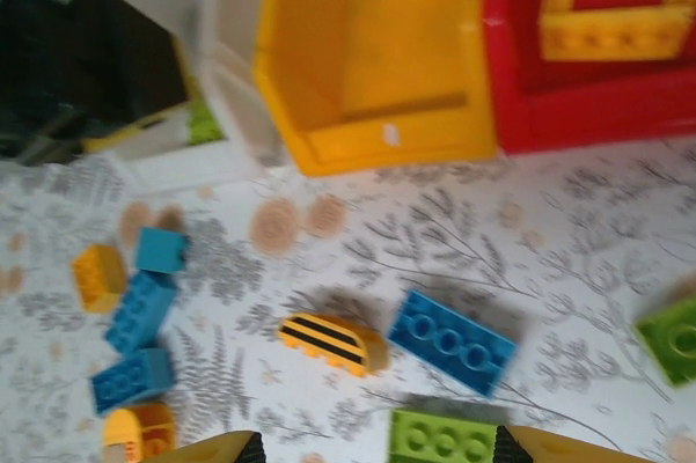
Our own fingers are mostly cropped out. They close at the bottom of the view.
**Does the blue brick at (452, 342) lie on the left-hand or right-hand side of the gripper? Use a full sentence.**
Compared with the jaws, the blue brick at (452, 342) is off to the right.

**Does the orange brick at (614, 35) lie on the left-hand or right-hand side of the gripper? Use a full sentence.**
Compared with the jaws, the orange brick at (614, 35) is off to the right.

**Does the lime brick at (446, 443) lie on the left-hand or right-hand side of the gripper? Use a full sentence.**
Compared with the jaws, the lime brick at (446, 443) is off to the right.

**Find the gripper-frame vertical offset from the pointing axis to the orange brick at (614, 35). [mm] Use a full sentence.**
In tool coordinates, the vertical delta from the gripper's pointing axis to the orange brick at (614, 35) is 86 mm up.

**Could you estimate how far the lime brick at (446, 443) is from the camera? [mm] Use a full sentence.**
From the viewpoint of this photo, the lime brick at (446, 443) is 242 mm away.

**How far ahead of your fingertips is the orange brick at (614, 35), counting only the way the gripper faces? [mm] Use a full sentence.**
Looking down the gripper's axis, the fingertips are behind the orange brick at (614, 35) by 175 mm.

